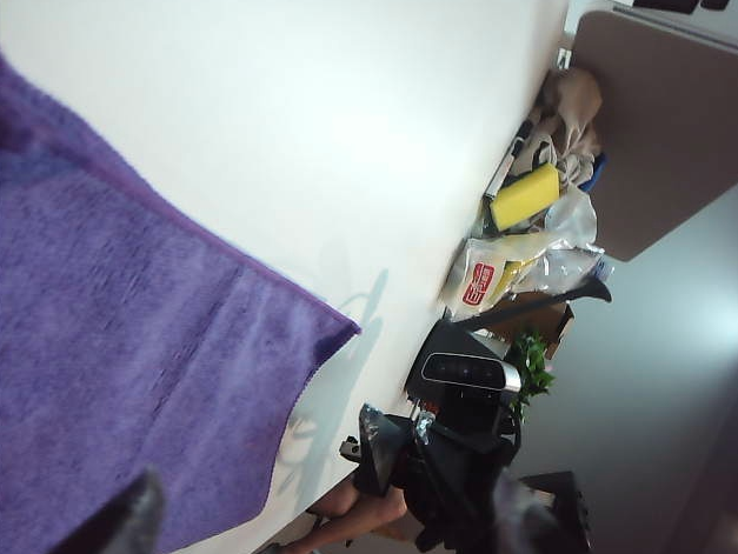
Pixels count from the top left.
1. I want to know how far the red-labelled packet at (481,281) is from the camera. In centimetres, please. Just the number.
77.6
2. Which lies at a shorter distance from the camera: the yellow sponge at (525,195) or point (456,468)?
point (456,468)
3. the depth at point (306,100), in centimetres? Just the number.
22.6
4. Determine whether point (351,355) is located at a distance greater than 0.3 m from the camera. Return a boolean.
true
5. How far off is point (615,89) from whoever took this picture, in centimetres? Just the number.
77.5
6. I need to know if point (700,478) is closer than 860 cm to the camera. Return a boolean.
true
